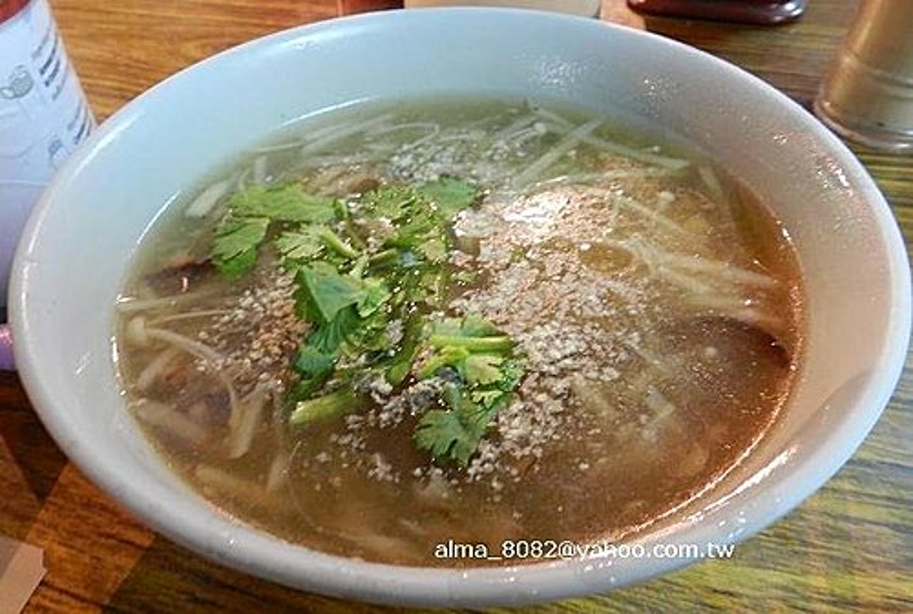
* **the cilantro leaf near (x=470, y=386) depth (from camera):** 12.3 inches
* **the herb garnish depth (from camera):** 12.9 inches
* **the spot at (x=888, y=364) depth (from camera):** 11.1 inches
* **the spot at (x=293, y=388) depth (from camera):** 12.6 inches
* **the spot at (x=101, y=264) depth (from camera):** 13.3 inches
